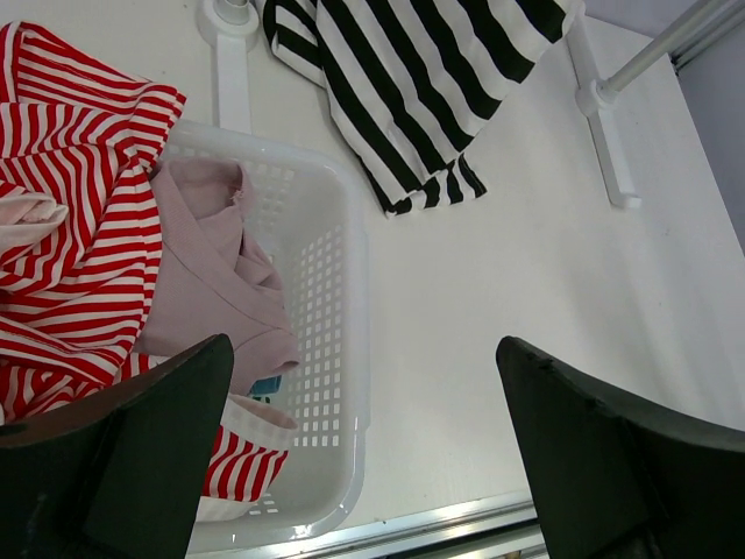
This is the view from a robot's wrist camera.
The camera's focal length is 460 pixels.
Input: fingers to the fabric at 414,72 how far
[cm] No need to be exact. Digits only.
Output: 36
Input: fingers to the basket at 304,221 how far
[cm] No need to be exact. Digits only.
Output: 25
